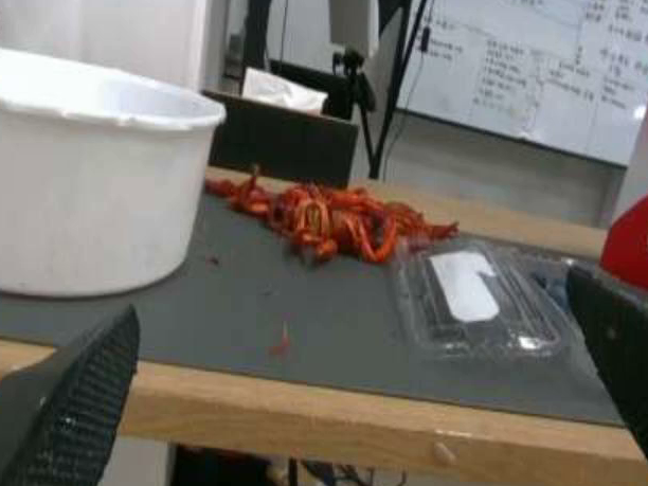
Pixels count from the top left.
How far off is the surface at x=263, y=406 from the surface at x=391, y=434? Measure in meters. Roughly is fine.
0.07 meters.
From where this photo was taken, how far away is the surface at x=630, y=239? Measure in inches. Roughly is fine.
24 inches.
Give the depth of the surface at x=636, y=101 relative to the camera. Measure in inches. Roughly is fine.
117 inches.
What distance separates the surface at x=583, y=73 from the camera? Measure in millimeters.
2874 millimeters.
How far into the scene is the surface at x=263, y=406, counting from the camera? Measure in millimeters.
264 millimeters.
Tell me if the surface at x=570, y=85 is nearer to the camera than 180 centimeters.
No.
